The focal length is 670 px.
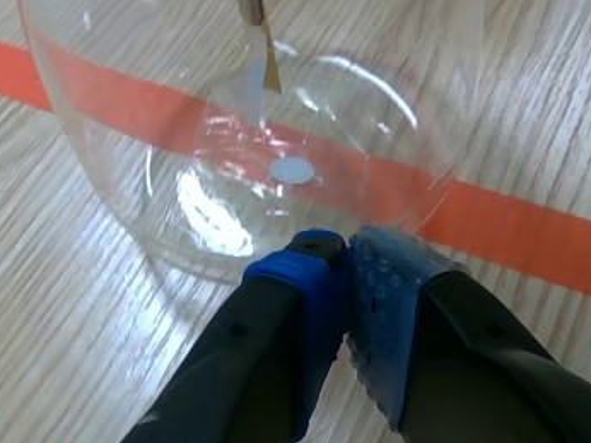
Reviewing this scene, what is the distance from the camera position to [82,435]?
0.486ft

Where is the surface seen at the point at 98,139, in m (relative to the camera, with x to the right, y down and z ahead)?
(-0.056, -0.023, 0.192)

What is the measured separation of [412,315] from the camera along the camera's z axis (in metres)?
0.10

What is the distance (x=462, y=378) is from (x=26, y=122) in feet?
0.54

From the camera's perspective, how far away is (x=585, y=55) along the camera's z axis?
190mm

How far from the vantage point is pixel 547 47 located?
0.19 metres

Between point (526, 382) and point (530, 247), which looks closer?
point (526, 382)

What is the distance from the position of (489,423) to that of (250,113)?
0.13 metres

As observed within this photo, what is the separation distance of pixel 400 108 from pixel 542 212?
48mm

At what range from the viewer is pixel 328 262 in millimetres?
115

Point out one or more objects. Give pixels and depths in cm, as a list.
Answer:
- thin leaf (272, 69): 19.7 cm

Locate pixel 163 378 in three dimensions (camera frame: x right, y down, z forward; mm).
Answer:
(-30, 36, 153)

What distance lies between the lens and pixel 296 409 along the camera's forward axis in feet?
0.36

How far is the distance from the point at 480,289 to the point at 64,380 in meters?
0.10

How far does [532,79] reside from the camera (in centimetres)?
18.8

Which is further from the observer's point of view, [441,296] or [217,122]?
[217,122]

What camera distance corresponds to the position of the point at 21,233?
182 millimetres

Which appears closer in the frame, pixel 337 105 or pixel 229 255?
pixel 229 255
